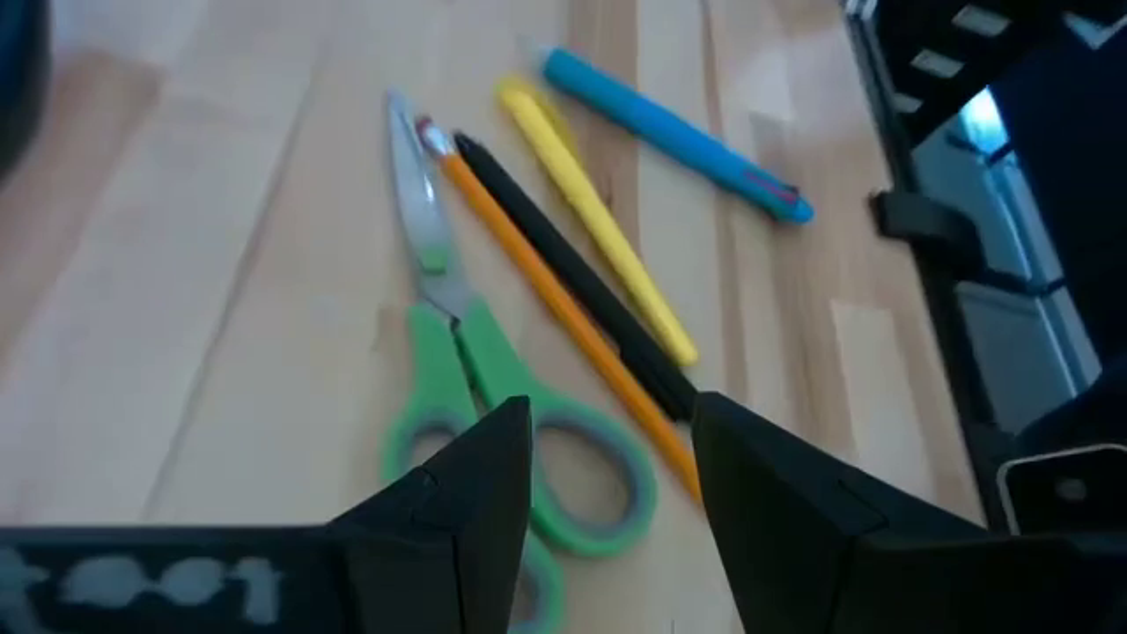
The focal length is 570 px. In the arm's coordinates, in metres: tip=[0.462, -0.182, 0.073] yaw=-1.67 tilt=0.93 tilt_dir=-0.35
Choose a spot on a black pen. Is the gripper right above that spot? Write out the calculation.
Black pen: pixel (573, 282)
Going straight down, the gripper lands at: (527, 508)
Error right in the image ≈ 0.012 m
Error up in the image ≈ 0.076 m
Image right, in the arm's axes = (cos(yaw), sin(yaw)) = (cos(-1.67), sin(-1.67)) = (-0.099, -0.995)
Image up, in the arm's axes = (-sin(yaw), cos(yaw)) = (0.995, -0.099)
Move = error right · image right + error up · image up = 0.012 · (-0.099, -0.995) + 0.076 · (0.995, -0.099) = (0.074, -0.019) m
New position = tip + move = (0.462, -0.182) + (0.074, -0.019) = (0.536, -0.201) m
Length of the move = √(0.074² + (-0.019)²) = 0.076 m
Lined up (within 0.02 m)? 0.076 ≥ 0.02, so no
